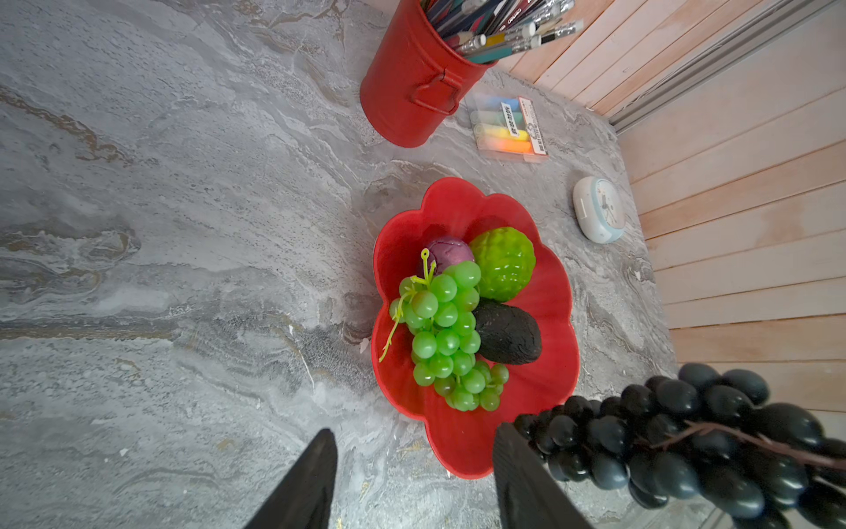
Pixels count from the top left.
<question>How much space is there between your fingertips and the dark avocado located at (506, 325)?</question>
<answer>20.6 cm</answer>
<question>Estimate the distance from the fingertips to the red flower-shaped fruit bowl located at (456, 212).</question>
<answer>24.6 cm</answer>
<question>Where is the bumpy lime-green ball located at (503, 250) left-right relative to the gripper fingers, and how far?</question>
<answer>right: 8.7 cm</answer>
<question>Suppose you drive the end effector forward by 44 cm. Would you still come up short of the red pencil cup located at (418, 80)? Answer yes or no.</question>
<answer>no</answer>
